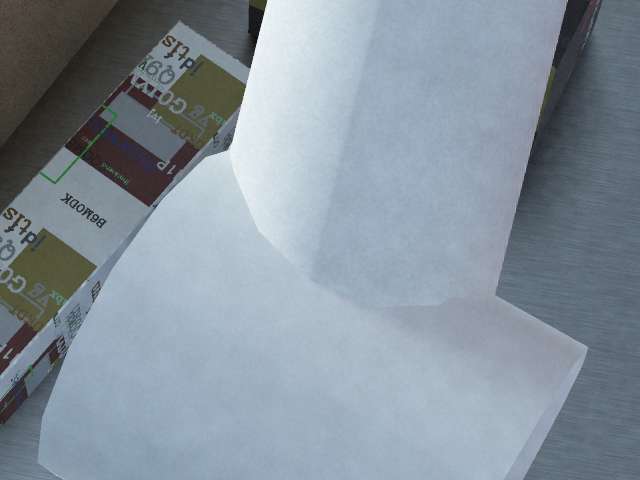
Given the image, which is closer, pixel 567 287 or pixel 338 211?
pixel 338 211

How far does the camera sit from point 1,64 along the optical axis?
77.5 cm

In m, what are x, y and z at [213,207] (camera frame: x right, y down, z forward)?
(-0.021, -0.006, 0.402)

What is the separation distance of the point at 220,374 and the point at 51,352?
38.8 cm

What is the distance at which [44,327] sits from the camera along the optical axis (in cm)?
74.5

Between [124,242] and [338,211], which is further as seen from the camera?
[124,242]

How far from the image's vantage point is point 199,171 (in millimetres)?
409

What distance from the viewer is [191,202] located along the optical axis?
401mm

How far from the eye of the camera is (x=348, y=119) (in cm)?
39.5

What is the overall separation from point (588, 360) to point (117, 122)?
0.671ft

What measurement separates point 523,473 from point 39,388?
36.9 centimetres

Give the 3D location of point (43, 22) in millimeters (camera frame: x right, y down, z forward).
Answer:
(-107, -85, 790)

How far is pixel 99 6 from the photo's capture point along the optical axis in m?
0.835

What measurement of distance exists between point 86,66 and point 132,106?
2.39 inches

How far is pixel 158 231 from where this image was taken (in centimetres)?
39.7

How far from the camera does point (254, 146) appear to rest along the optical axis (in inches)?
16.05

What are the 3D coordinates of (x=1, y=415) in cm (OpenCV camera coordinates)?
(-11.9, 6.6, 76.1)

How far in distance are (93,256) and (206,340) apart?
375 millimetres

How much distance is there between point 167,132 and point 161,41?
0.040 m

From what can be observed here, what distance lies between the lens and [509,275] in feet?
2.644
